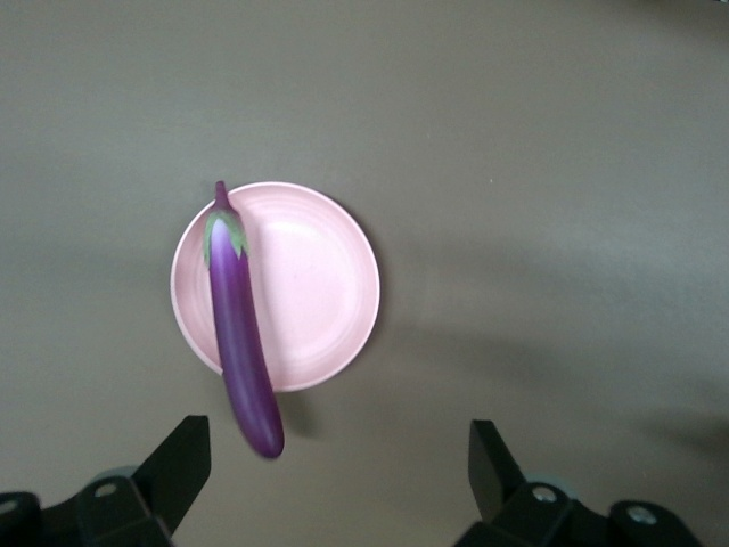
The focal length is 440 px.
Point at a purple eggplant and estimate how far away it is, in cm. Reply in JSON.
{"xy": [239, 331], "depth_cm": 38.8}
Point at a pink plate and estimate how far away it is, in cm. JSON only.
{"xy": [320, 286], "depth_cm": 43.0}
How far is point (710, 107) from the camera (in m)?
0.41
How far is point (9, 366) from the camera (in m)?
0.46
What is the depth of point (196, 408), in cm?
46.0
